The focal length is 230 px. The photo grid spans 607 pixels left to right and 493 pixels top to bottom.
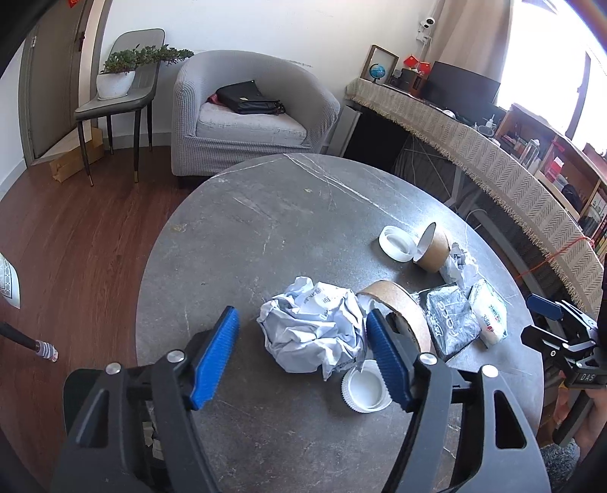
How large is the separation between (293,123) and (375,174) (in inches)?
31.32

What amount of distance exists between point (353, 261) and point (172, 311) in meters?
0.140

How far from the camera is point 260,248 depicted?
16.9cm

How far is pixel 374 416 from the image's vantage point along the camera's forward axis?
0.341 feet

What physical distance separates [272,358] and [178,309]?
61mm

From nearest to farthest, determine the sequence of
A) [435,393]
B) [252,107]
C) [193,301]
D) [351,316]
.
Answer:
[435,393] < [351,316] < [193,301] < [252,107]

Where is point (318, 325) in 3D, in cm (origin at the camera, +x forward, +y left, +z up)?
(9.7, -0.7, -3.2)

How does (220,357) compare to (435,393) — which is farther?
(220,357)

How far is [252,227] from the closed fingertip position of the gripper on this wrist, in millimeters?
84

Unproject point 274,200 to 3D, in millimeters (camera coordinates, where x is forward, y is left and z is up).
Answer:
(216, 26, 48)

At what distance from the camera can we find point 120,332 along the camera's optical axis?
0.496 meters

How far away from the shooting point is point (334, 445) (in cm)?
8.8

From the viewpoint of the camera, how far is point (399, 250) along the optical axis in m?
0.210

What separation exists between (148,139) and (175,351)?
1.576 m

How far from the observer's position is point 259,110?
3.118 ft

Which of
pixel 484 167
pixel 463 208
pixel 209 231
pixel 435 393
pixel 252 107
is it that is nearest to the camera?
pixel 435 393

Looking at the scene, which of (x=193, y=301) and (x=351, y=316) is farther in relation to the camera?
(x=193, y=301)

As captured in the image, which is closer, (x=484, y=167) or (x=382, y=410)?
(x=382, y=410)

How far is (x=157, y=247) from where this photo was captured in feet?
0.461

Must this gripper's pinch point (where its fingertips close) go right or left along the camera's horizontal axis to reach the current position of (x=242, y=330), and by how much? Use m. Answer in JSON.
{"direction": "left", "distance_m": 0.033}

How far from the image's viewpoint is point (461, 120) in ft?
2.730

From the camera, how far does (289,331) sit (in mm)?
97

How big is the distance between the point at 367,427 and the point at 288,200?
19.9 centimetres

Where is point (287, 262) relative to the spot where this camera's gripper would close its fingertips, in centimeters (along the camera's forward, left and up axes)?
(3.7, 1.0, 2.7)

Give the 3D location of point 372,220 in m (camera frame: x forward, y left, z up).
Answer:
(0.244, -0.077, 0.034)

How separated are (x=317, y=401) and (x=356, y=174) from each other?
30.0 centimetres

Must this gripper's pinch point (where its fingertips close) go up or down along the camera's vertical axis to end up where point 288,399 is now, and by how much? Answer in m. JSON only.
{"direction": "down", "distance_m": 0.041}
